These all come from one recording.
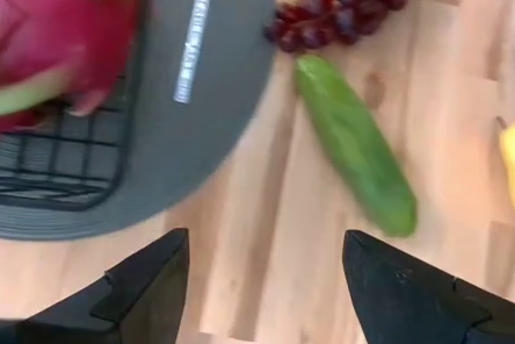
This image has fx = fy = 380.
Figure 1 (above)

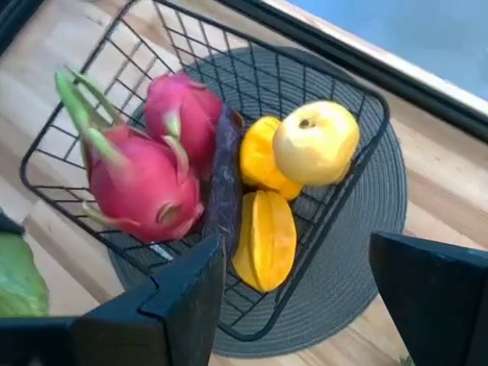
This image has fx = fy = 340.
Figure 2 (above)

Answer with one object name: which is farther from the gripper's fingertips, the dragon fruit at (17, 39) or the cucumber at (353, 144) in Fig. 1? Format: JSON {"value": "cucumber"}
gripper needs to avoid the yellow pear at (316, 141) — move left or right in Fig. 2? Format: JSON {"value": "left"}
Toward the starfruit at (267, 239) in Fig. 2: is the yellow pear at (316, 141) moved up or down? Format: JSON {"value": "down"}
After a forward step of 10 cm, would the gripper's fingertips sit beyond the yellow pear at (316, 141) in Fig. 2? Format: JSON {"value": false}
